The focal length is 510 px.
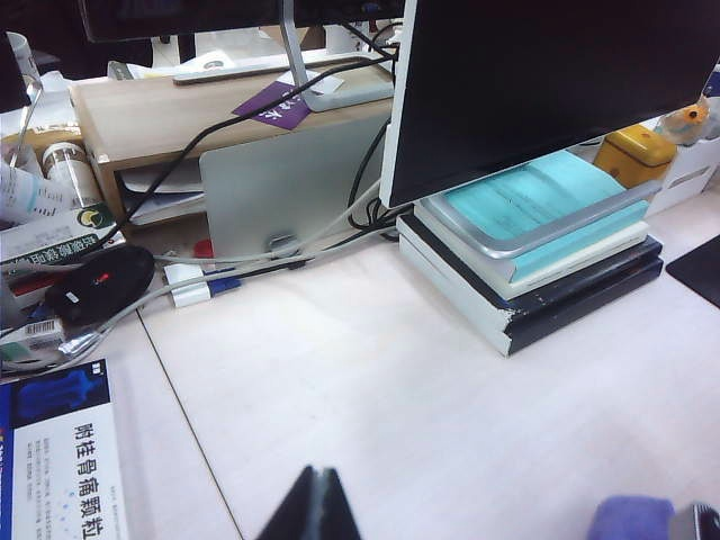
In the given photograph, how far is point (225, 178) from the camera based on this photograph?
1.802ft

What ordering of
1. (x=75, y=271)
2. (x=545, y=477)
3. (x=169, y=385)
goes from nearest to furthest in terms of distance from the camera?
(x=545, y=477) → (x=169, y=385) → (x=75, y=271)

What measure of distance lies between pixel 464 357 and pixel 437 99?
285 mm

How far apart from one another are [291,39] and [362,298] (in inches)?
13.49

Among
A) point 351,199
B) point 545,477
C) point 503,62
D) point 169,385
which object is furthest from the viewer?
point 351,199

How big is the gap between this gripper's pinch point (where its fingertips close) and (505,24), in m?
0.399

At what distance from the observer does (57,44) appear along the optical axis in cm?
182.3

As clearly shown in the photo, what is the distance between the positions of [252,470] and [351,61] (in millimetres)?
621

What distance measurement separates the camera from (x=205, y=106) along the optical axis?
65.3 cm

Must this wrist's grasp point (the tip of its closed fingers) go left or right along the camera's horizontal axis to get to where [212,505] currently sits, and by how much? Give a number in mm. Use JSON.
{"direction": "left", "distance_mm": 121}

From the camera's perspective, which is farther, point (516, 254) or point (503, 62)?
point (516, 254)

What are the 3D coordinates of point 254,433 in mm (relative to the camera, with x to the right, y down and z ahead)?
(-106, 150, 475)

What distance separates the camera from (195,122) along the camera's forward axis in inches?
24.42

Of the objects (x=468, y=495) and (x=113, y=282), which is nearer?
(x=468, y=495)

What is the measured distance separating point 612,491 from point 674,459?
0.082 metres

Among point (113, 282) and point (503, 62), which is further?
point (113, 282)

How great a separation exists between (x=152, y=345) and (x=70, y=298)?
93 millimetres

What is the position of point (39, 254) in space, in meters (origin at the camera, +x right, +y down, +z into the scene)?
(-0.341, -0.017, 0.531)

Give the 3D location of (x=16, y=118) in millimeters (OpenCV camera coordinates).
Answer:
(-488, -211, 706)

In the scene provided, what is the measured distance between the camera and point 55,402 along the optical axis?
1.489 feet

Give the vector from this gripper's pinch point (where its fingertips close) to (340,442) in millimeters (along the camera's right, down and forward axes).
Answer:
(-18, 122, 381)

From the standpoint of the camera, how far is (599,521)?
43.0 centimetres

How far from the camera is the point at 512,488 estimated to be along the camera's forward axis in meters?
0.460

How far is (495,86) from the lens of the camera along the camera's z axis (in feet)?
1.432

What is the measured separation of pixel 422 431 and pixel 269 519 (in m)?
0.159

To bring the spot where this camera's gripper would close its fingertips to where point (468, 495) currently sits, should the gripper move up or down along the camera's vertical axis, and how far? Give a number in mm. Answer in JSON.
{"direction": "down", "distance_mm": 159}

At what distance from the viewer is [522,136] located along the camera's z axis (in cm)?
50.4
